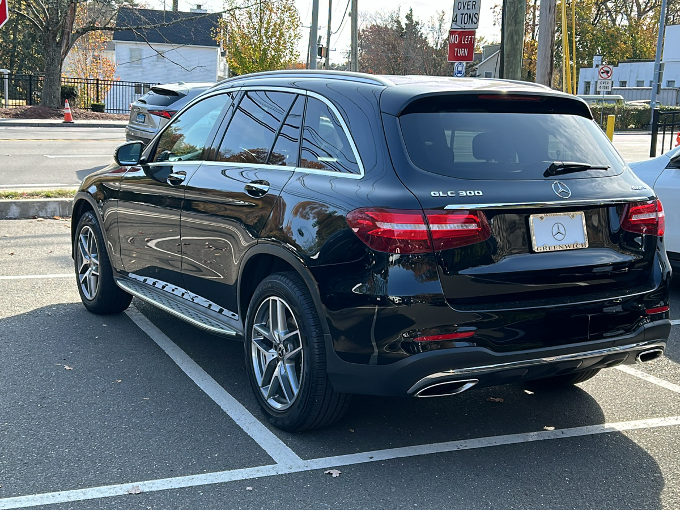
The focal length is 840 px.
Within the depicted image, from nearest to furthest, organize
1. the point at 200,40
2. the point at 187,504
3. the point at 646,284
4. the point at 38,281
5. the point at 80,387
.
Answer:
1. the point at 187,504
2. the point at 646,284
3. the point at 80,387
4. the point at 38,281
5. the point at 200,40

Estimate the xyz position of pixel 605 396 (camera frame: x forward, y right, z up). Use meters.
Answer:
(4.84, 1.55, -0.83)

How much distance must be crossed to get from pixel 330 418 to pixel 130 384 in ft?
4.64

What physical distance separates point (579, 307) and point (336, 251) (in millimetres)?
1143

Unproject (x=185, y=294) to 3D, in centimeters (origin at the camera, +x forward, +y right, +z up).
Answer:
(518, -94, -24)

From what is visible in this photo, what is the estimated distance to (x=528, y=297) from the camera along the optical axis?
373cm

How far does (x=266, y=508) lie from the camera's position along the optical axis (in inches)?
134

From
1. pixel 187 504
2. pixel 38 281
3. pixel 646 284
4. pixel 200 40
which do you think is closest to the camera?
pixel 187 504

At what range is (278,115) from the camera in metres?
4.59

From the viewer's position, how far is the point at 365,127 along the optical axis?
3.94m

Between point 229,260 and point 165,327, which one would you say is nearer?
point 229,260

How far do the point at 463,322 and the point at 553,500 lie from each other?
832mm

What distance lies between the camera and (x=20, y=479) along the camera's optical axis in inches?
143

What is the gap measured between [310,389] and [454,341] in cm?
77

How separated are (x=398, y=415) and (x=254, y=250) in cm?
118

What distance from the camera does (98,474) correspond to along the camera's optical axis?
3.70 metres

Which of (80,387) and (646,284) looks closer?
(646,284)

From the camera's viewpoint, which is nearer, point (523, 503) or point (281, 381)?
point (523, 503)

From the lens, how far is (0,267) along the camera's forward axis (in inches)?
312

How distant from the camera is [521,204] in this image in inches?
145

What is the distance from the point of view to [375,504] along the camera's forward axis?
345cm

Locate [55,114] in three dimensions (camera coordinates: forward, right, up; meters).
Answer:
(31.86, -10.61, 5.24)

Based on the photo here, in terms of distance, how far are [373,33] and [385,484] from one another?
2906 inches
